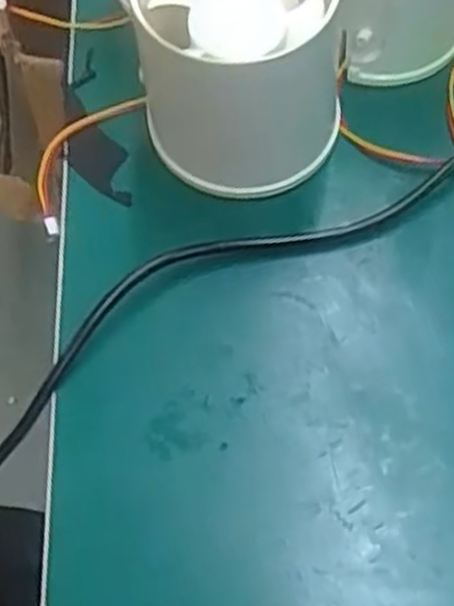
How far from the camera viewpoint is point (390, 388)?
0.213m

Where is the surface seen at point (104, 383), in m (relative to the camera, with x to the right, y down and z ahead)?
(-0.031, 0.021, 0.217)

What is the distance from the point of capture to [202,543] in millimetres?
199

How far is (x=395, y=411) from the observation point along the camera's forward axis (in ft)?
0.691

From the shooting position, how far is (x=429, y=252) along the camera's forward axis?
0.759 ft

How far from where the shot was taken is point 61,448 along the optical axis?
21.1 cm

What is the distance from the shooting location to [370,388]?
0.213 meters

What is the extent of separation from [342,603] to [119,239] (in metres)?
0.114

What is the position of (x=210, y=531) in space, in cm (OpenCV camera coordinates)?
(-0.4, 5.6, 20.0)

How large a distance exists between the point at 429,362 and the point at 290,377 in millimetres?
37

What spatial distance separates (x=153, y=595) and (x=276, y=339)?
2.82 inches

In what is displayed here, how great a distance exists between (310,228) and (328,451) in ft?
0.211

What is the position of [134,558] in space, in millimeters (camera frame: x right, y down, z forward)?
(-22, 62, 198)

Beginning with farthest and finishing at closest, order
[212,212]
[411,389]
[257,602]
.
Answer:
[212,212] → [411,389] → [257,602]

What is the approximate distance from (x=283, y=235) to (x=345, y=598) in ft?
0.325

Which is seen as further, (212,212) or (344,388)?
(212,212)

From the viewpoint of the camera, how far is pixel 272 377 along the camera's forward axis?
0.217 m

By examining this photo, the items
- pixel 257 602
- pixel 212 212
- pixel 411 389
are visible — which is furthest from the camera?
pixel 212 212

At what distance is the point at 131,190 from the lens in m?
0.244

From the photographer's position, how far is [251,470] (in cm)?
20.7

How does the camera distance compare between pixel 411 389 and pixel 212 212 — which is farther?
pixel 212 212

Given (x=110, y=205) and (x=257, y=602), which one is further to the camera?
(x=110, y=205)

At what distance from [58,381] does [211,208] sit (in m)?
0.063
